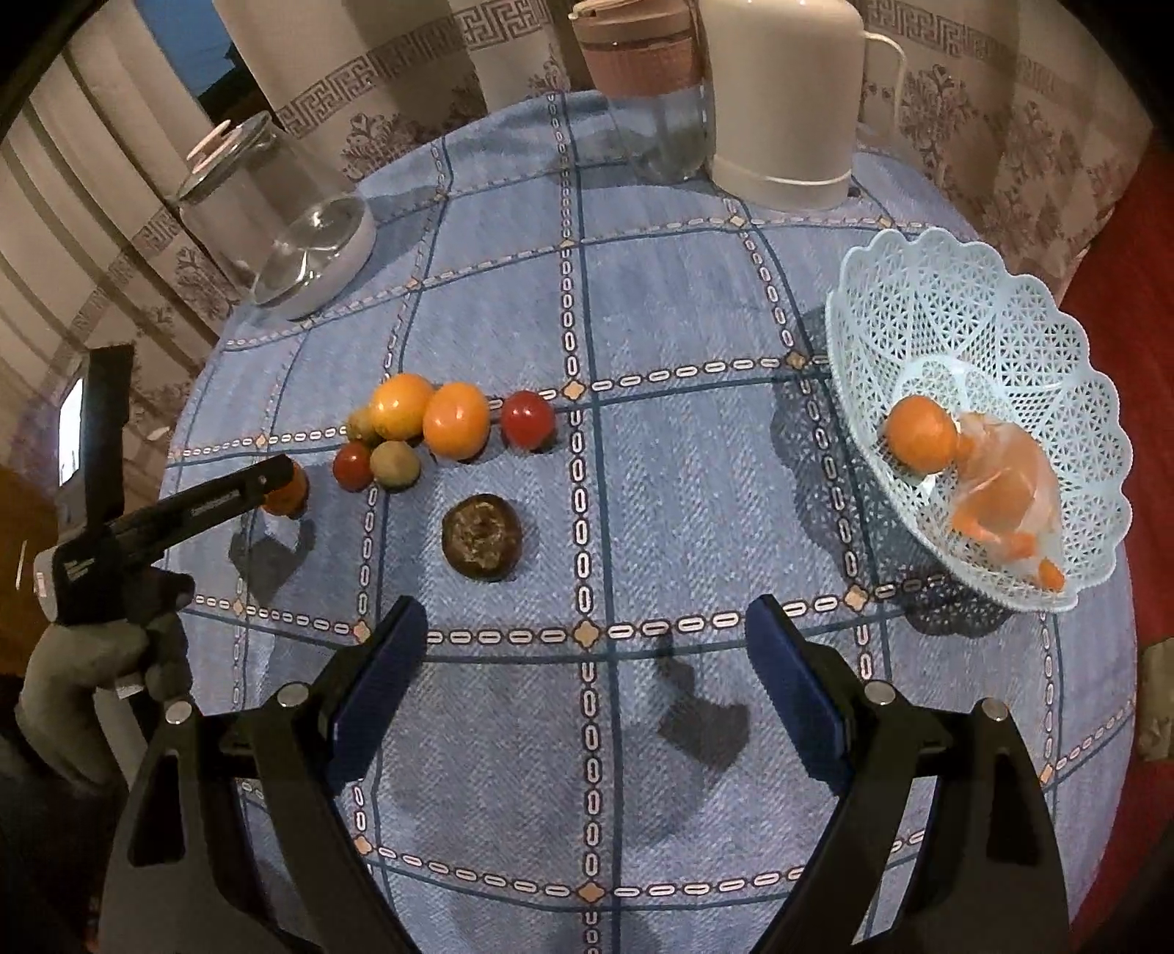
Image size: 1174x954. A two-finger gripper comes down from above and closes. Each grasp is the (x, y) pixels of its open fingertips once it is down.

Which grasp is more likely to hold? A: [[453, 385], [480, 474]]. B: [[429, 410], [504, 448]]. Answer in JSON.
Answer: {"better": "A", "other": "blocked"}

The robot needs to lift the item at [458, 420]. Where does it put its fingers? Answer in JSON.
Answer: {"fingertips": [[458, 482], [474, 379]]}

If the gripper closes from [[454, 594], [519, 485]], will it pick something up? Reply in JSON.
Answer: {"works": true}

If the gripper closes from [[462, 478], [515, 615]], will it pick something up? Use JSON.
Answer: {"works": true}

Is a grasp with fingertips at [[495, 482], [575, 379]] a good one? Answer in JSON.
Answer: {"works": true}

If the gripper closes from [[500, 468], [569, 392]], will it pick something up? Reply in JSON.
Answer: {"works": true}

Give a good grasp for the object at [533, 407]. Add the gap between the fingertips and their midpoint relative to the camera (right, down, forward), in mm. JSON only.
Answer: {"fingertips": [[520, 376], [538, 486]], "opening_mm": 69, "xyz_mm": [-28, -28, 236]}

